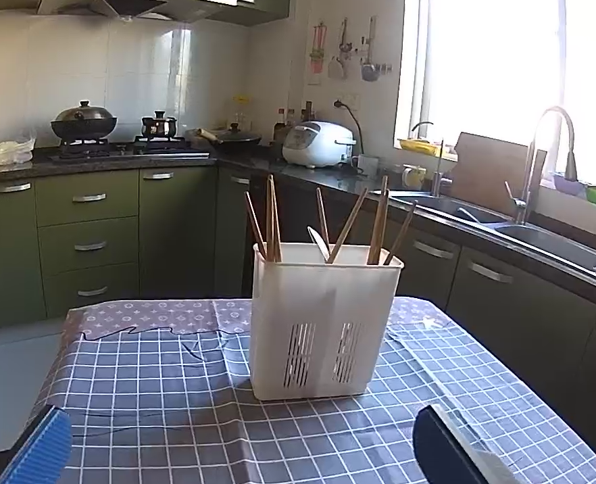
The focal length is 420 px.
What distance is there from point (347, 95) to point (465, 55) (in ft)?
2.12

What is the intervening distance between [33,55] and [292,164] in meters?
1.47

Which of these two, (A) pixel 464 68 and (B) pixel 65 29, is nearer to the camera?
(A) pixel 464 68

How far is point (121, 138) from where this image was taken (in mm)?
2134

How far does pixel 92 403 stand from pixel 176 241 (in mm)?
1645

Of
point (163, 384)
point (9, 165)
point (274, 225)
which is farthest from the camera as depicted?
point (9, 165)

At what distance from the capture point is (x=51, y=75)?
1.78 metres

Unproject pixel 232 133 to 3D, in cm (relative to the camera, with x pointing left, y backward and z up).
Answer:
(33.6, -214.4, 58.1)

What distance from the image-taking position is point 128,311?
571 mm

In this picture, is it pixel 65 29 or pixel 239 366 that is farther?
pixel 65 29

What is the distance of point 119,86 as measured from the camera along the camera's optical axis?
2.05 meters

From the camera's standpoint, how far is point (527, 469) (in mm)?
341

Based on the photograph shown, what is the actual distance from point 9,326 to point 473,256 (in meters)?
1.85

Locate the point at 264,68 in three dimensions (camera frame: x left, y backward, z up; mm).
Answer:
(176, -2403, 1070)

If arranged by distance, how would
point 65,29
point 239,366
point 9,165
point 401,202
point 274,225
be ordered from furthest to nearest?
point 65,29, point 9,165, point 401,202, point 239,366, point 274,225

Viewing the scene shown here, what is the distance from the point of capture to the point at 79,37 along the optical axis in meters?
1.82

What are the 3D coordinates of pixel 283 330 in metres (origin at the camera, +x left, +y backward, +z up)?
(0.013, -0.392, -0.084)

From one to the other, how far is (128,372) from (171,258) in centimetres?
159.9

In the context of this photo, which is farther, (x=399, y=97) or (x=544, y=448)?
(x=399, y=97)

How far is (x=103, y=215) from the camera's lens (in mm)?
1684

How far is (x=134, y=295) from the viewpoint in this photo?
190.0 centimetres

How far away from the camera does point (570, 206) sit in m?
1.25

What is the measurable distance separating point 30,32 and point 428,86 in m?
1.99
